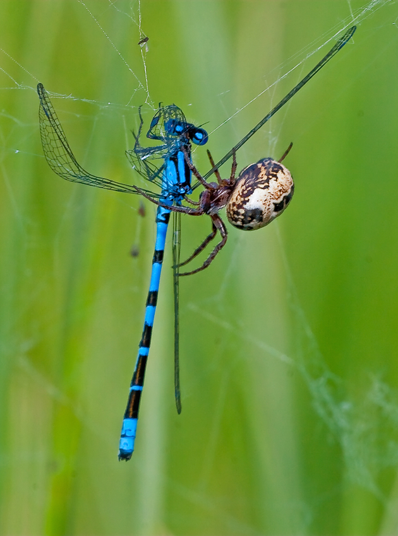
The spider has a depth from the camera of 1.7 inches.
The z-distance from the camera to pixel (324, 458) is 1.9 inches.
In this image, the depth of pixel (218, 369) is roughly 2.0 inches.
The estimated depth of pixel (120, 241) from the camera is 1.9 inches.
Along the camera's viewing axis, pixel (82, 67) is 1.8 inches out.
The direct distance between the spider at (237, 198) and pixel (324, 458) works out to 1.2 inches.
